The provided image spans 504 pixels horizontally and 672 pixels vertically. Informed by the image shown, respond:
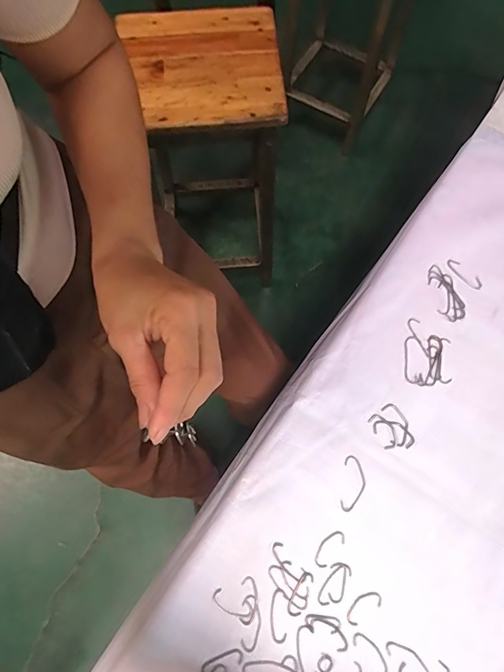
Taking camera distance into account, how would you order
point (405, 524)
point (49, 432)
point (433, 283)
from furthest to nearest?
point (49, 432)
point (433, 283)
point (405, 524)

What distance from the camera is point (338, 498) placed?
340 millimetres

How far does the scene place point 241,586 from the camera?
0.322 meters

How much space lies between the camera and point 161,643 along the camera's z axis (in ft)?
1.020

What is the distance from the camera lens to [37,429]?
19.06 inches

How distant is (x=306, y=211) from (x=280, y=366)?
0.826 metres

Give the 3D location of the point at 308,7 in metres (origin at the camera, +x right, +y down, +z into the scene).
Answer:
(0.178, -1.031, 1.243)

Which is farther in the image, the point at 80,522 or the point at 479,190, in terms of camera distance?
the point at 80,522

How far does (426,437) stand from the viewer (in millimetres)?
355

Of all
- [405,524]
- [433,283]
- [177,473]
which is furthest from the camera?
[177,473]

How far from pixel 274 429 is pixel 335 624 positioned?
6.23 inches

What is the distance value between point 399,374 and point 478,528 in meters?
0.143

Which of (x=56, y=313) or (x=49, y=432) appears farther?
(x=49, y=432)

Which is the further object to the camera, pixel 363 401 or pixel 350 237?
pixel 350 237

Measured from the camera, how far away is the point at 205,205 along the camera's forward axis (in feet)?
4.558

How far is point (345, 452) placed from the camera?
0.353 m

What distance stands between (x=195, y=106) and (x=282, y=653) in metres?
0.738

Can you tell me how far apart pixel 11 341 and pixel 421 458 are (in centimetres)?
37.1

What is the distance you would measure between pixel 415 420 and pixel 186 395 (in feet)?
0.762

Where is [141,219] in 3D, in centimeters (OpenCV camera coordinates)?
(-8.0, -8.4, 28.6)

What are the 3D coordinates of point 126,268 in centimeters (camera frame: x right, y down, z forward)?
(-7.9, -4.3, 24.8)

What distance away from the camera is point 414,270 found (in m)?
0.408

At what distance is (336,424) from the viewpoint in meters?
0.360
